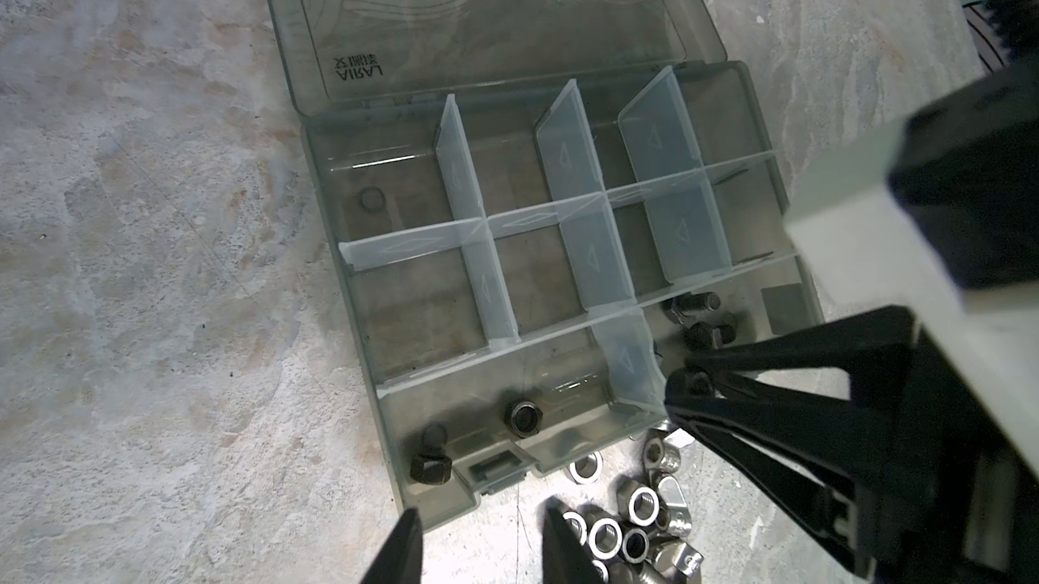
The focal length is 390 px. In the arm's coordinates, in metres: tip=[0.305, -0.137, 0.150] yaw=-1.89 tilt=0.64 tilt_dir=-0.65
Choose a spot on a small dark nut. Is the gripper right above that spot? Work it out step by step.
Small dark nut: at (430, 467)
Spot straight below the gripper: (420, 432)
Gap right in the image ≈ 0.005 m
Gap up in the image ≈ -0.014 m
Image right, in the arm's axes = (cos(yaw), sin(yaw)) = (cos(-1.89), sin(-1.89)) = (-0.314, -0.949)
Image up, in the arm's axes = (-sin(yaw), cos(yaw)) = (0.949, -0.314)
Move = gap right * image right + gap up * image up = 0.005 * (-0.314, -0.949) + (-0.014) * (0.949, -0.314) = (-0.015, 0.000) m
Target = tip + move = (0.305, -0.137) + (-0.015, 0.000) = (0.290, -0.137) m
Length of the move = sqrt((-0.015)^2 + 0.000^2) = 0.015 m
Lined up (within 0.02 m)? 0.015 < 0.02, so yes
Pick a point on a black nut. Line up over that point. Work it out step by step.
Black nut: at (522, 417)
Spot straight below the gripper: (420, 432)
Gap right in the image ≈ 0.062 m
Gap up in the image ≈ 0.007 m
Image right, in the arm's axes = (cos(yaw), sin(yaw)) = (cos(-1.89), sin(-1.89)) = (-0.314, -0.949)
Image up, in the arm's axes = (-sin(yaw), cos(yaw)) = (0.949, -0.314)
Move = gap right * image right + gap up * image up = 0.062 * (-0.314, -0.949) + 0.007 * (0.949, -0.314) = (-0.013, -0.061) m
Target = tip + move = (0.305, -0.137) + (-0.013, -0.061) = (0.292, -0.198) m
Length of the move = sqrt((-0.013)^2 + (-0.061)^2) = 0.062 m
Lined up before moving (within 0.02 m)? 0.062 >= 0.02, so no
